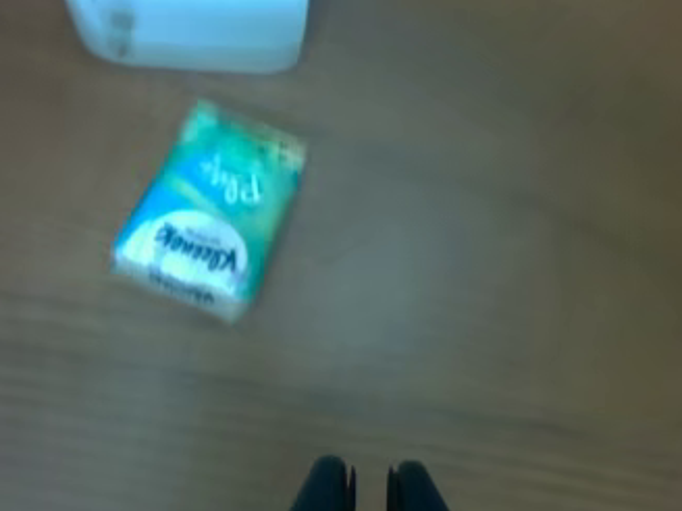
The z-distance from the camera to pixel (265, 19) is 26.4 cm.
The camera is separated from pixel (69, 489) by 28.1 cm.
The distance between the lens and pixel (285, 422) is 29.2 cm.
The 3D distance between pixel (537, 190) and pixel (69, 489) comes to 24.0 cm.
The direct distance between pixel (516, 418) and pixel (385, 445) works out to 6.1 cm.
The estimated depth of pixel (385, 445) from the camera is 29.6 cm.
The estimated depth of pixel (537, 109) from the camera is 31.7 cm.
The depth of pixel (537, 190) is 31.3 cm.
